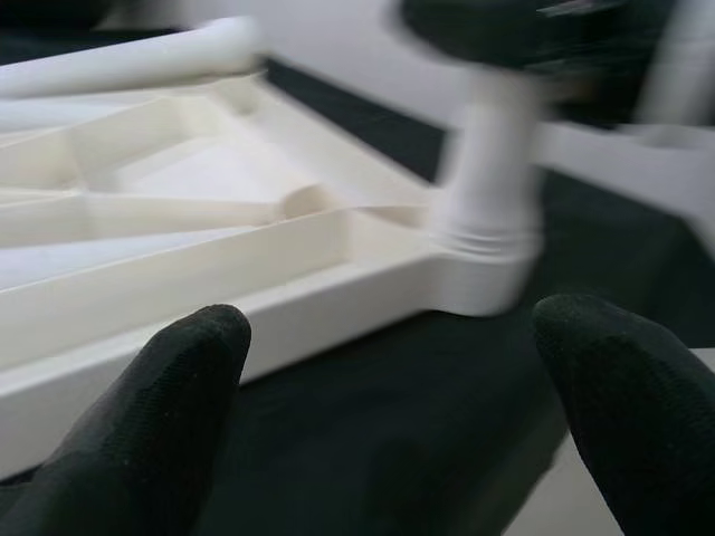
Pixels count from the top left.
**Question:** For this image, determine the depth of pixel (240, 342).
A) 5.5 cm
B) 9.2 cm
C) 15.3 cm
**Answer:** B

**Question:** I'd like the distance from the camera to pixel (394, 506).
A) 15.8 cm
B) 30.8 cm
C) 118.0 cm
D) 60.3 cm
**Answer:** A

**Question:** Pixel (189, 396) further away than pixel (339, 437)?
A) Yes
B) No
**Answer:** B

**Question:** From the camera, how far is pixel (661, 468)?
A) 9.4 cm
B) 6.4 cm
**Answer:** B

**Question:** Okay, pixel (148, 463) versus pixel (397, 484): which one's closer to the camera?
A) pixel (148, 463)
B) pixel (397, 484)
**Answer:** A

